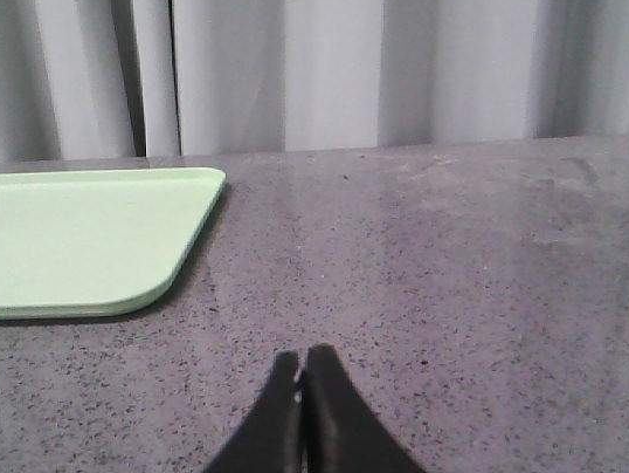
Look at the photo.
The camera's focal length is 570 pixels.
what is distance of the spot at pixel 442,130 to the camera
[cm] The spot at pixel 442,130 sits about 67.4 cm away.
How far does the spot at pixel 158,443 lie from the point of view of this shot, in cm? Approximately 23.5 cm.
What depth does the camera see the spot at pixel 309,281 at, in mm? Estimated at 356 mm.
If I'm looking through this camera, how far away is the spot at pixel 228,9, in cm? That's 61.3 cm.
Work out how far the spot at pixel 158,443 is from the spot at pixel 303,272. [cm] About 15.7 cm.
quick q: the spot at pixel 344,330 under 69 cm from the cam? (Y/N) Y.
